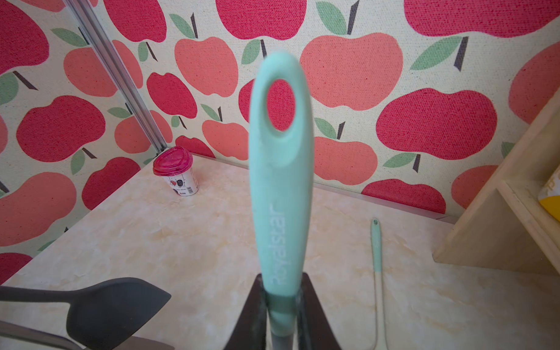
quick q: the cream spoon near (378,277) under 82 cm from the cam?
yes
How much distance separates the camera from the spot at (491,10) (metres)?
0.274 m
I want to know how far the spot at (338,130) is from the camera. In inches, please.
18.5 in
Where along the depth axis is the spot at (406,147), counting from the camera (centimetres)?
43.4 cm
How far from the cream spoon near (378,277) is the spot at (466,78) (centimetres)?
35.0 cm
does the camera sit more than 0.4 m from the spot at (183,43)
yes
